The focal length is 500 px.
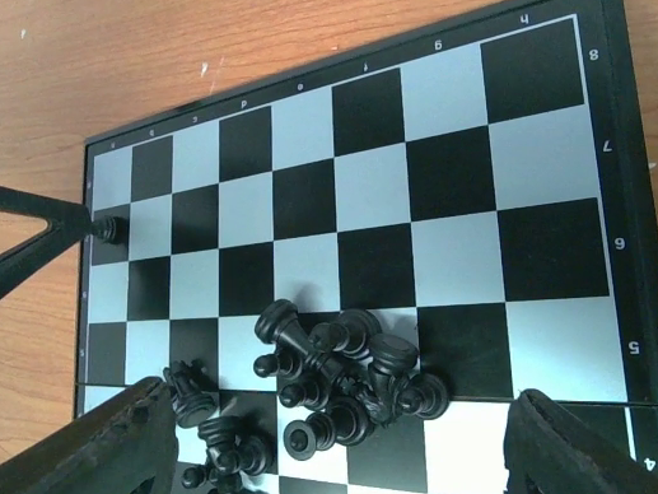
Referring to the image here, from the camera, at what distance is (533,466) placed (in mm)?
80

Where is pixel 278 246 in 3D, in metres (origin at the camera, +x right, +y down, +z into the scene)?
(-0.022, 0.000, 0.216)

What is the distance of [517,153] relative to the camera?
170 mm

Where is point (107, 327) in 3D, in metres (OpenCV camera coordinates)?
(-0.118, 0.043, 0.266)

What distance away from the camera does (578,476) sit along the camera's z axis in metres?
0.07

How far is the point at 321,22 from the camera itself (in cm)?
23.8

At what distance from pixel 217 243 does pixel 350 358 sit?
0.09 meters

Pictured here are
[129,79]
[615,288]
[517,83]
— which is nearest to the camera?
[615,288]

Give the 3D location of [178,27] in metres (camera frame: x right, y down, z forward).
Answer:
(-0.088, -0.129, 0.290)

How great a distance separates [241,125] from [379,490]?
166 millimetres

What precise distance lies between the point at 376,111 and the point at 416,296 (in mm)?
75

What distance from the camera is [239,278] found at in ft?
0.74

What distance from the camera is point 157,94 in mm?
293

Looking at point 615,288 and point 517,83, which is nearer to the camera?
point 615,288

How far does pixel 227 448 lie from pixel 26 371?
0.20 m

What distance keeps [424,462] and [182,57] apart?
0.805ft

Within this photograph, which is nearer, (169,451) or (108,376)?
(169,451)

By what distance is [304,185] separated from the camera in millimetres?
212

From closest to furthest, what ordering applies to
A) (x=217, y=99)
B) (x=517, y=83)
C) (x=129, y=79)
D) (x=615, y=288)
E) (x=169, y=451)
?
(x=169, y=451)
(x=615, y=288)
(x=517, y=83)
(x=217, y=99)
(x=129, y=79)

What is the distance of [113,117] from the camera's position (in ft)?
1.02

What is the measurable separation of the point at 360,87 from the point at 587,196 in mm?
97

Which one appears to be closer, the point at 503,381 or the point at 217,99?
the point at 503,381

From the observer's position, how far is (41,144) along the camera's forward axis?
0.35 m
